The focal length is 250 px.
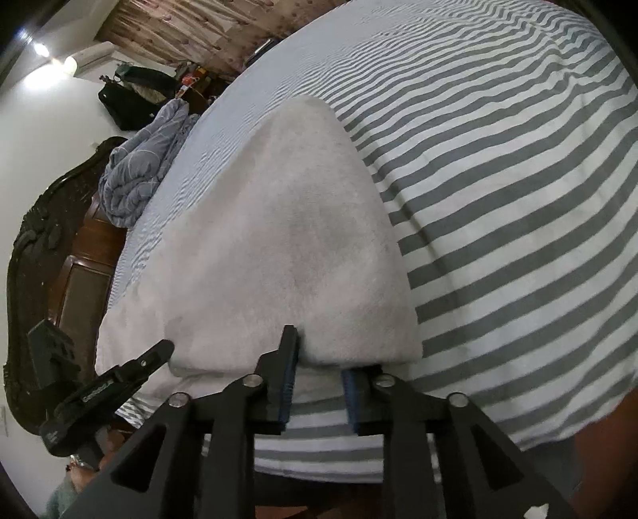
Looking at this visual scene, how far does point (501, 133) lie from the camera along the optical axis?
0.08 m

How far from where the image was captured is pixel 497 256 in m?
0.07

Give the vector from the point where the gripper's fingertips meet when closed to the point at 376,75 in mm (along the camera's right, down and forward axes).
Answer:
(49, -202, 24)

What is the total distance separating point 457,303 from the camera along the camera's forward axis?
78 mm

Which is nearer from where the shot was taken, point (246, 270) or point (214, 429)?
point (214, 429)

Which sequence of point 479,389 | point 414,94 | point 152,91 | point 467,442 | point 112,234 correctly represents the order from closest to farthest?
point 467,442
point 479,389
point 414,94
point 112,234
point 152,91

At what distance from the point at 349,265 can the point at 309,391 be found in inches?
2.50

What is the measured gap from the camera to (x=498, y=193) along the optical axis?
0.08 m

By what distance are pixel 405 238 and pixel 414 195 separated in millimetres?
21

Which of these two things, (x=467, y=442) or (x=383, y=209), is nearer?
(x=467, y=442)

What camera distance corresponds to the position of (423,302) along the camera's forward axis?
0.285 feet

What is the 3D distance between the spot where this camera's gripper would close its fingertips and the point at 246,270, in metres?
0.06

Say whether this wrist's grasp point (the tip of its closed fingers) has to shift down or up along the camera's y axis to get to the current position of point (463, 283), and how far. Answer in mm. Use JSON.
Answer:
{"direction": "up", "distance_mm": 32}

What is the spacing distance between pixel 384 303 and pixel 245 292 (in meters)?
0.09

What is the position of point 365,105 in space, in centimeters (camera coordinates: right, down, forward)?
(3.5, -11.8, 14.4)

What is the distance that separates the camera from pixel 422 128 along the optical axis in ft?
0.35

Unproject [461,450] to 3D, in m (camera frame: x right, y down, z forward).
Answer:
(0.037, 0.046, 0.042)

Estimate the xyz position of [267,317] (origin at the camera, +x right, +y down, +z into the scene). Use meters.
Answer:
(-0.026, 0.025, 0.128)

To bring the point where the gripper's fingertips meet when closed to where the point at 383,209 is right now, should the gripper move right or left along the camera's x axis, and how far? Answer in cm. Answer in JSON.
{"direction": "right", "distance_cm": 2.8}

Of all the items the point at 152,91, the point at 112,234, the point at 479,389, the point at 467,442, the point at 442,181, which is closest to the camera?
the point at 467,442

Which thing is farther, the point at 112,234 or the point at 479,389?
the point at 112,234

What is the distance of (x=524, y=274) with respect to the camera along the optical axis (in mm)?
64

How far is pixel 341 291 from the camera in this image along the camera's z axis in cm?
9.8

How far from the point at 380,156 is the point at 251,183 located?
0.09 meters

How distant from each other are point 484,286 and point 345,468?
9.9cm

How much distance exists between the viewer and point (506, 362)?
0.199 ft

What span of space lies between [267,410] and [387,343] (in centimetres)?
4.7
